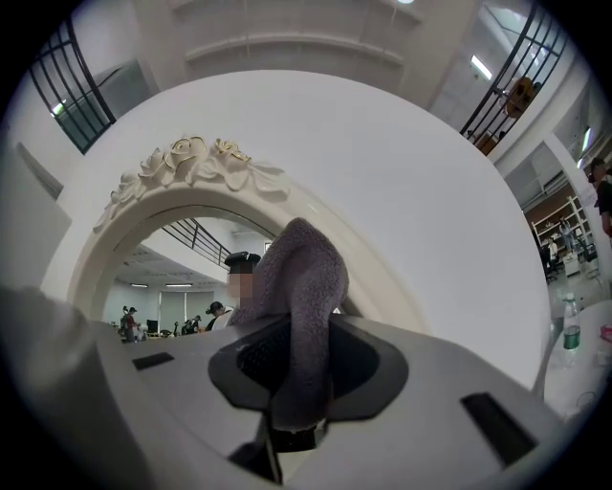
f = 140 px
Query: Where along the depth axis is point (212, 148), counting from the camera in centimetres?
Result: 12.2
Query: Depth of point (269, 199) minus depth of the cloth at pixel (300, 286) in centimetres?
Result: 2.6
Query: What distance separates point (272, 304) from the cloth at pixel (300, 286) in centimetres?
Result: 2.3
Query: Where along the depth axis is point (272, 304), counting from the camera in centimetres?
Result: 9.2
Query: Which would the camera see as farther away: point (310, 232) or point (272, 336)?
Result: point (310, 232)
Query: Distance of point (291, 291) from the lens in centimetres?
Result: 9.3
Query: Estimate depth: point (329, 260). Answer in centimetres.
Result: 9.6
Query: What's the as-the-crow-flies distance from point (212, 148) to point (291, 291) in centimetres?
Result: 16.4
